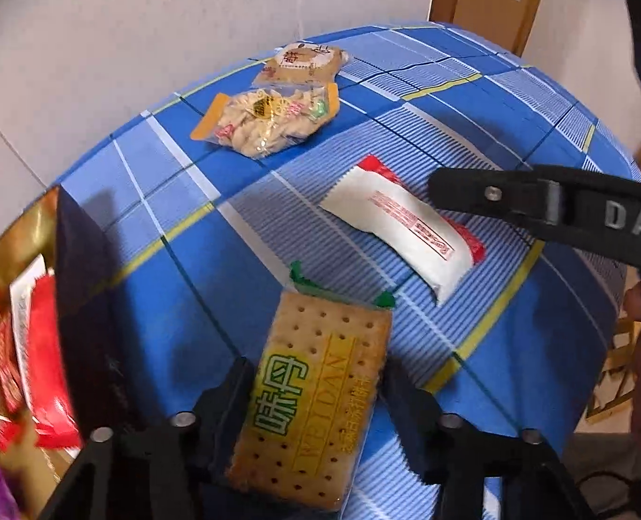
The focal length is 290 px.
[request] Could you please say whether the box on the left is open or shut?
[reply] It is open
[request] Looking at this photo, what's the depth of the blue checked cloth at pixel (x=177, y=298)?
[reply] about 0.134 m
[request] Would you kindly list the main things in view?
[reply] Snack packets, box, checked cloth, table, black robotic parts
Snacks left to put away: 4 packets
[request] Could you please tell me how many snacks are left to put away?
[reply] There are 4 packets left to put away.
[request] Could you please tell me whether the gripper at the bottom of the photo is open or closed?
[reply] Partly open, around a packet
